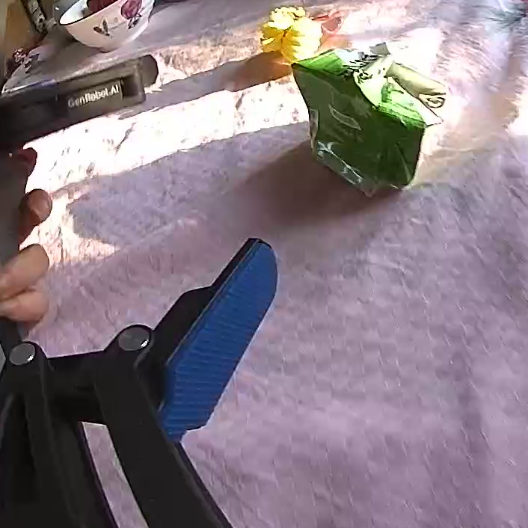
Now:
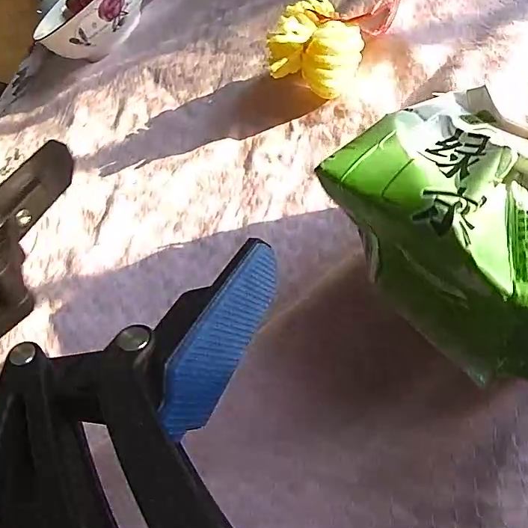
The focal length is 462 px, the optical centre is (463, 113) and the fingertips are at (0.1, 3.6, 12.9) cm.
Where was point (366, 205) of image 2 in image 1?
[312, 76]
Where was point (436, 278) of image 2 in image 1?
[343, 116]
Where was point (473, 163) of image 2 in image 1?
[370, 63]
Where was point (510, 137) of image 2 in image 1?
[395, 64]
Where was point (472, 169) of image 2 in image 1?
[368, 65]
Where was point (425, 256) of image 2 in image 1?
[338, 100]
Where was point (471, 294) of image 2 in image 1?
[361, 119]
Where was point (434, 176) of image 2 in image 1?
[349, 64]
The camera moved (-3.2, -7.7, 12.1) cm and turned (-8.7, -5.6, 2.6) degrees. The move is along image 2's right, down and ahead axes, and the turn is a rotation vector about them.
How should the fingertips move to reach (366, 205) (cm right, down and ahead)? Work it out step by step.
In image 1: (312, 76)
Lens distortion: small
Without the rotation = (312, 76) rotated by (8.7, 5.6, -2.6) degrees = (355, 12)
Parallax in y = 12 − 205 = -193 px
Pixels from centre = 12 − 113 = -101 px
Depth = (focal length × move down − pixels from centre × move ahead) / parallax = (462 × (-7.7) − (-101) × 12.1) / (-193) = (-3557.4 − (-1222.1)) / (-193) = -2335.3 / (-193) = 12.1 cm
Right of the camera = (x − centre x) × depth / focal length = (366 − 463) × 12.1 / 462 = -2.5 cm
Down from the camera = (y − centre y) × depth / focal length = (205 − 113) × 12.1 / 462 = 2.4 cm
Offset = (right, down, depth) − fingertips = (-2.5, 2.4, 12.1) − (0.1, 3.6, 12.9) = (-2.6, -1.2, -0.8) cm
Between the fingers? maybe
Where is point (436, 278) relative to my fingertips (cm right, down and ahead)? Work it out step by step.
In image 1: (343, 116)
Lens distortion: small
Without the rotation = (343, 116) rotated by (8.7, 5.6, -2.6) degrees = (388, 50)
Parallax in y = 50 − 278 = -228 px
Pixels from centre = 50 − 113 = -63 px
Depth = (focal length × move down − pixels from centre × move ahead) / parallax = (462 × (-7.7) − (-63) × 12.1) / (-228) = (-3557.4 − (-762.3)) / (-228) = -2795.1 / (-228) = 12.3 cm
Right of the camera ≈ -0.8 cm
Down from the camera ≈ 4.6 cm
Offset = (right, down, depth) − fingertips = (-0.8, 4.6, 12.3) − (0.1, 3.6, 12.9) = (-0.9, 1.0, -0.6) cm
Between the fingers? yes
